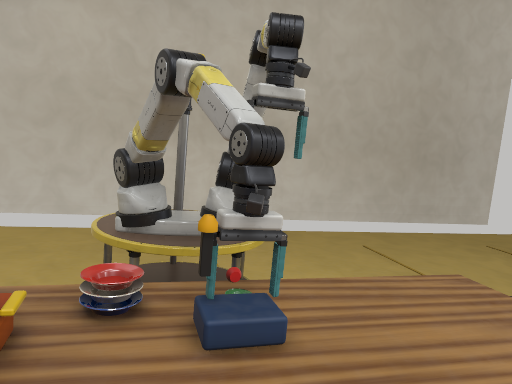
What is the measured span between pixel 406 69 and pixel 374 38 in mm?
809

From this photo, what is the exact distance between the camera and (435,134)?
23.108 ft

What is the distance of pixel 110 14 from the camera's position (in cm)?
517.5

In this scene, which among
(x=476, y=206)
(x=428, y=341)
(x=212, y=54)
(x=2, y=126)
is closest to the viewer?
(x=428, y=341)

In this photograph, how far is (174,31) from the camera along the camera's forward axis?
17.872ft

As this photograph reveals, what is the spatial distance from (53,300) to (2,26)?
5.451m

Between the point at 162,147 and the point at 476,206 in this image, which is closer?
the point at 162,147

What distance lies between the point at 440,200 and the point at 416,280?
6956 mm

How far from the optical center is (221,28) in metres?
5.635

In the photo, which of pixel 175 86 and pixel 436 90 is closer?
pixel 175 86

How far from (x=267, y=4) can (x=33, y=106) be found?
3584mm

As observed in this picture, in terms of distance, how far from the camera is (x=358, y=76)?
641.0 centimetres

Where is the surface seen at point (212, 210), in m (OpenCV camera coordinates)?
(-0.139, 0.059, 1.236)

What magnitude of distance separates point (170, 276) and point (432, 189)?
22.279ft

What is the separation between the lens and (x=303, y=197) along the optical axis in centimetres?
642.5

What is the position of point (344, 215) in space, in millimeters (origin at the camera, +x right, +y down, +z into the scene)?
(1534, 407, 6712)

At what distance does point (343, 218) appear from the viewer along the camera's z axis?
671.4 centimetres

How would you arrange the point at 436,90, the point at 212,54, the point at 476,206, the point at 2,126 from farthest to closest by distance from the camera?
the point at 476,206 > the point at 436,90 > the point at 212,54 > the point at 2,126

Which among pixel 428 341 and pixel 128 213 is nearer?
pixel 428 341

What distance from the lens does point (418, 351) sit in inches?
25.96

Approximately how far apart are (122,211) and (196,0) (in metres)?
5.149

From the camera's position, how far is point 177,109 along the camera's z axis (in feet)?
3.141

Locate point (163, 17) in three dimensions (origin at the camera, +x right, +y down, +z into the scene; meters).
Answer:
(-1.285, -2.423, 5.378)
